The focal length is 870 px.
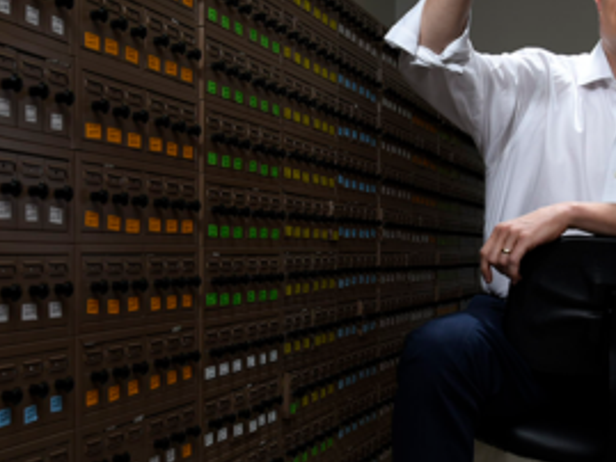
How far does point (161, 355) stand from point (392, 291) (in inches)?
62.2

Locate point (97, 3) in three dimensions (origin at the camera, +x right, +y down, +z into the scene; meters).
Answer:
(-0.36, -0.39, 1.56)

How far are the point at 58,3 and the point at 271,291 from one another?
97 cm

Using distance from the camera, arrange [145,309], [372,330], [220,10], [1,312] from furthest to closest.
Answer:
[372,330] > [220,10] > [145,309] > [1,312]

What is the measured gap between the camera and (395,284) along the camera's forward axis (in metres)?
3.22

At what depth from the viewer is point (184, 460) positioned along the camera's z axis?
1.80m

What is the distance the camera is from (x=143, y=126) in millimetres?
1697

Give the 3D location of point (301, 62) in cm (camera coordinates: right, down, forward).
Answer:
(-1, -46, 243)

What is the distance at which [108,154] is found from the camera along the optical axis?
158cm

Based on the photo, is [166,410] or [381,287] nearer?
[166,410]

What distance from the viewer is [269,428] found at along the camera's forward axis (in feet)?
7.19

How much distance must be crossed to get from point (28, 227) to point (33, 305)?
121mm

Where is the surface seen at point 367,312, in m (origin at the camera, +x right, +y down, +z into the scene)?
(0.21, 0.28, 2.93)

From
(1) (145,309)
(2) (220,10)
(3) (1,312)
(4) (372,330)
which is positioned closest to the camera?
(3) (1,312)

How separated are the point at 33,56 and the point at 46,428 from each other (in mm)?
582

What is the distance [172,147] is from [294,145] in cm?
61

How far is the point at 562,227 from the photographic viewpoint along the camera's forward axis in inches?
63.2

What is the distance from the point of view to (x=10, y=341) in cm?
134

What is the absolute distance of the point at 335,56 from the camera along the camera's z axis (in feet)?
8.77

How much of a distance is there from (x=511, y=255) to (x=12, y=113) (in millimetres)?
859

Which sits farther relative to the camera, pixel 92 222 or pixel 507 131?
pixel 507 131

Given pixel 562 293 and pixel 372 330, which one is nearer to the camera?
pixel 562 293

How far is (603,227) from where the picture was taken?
64.9 inches
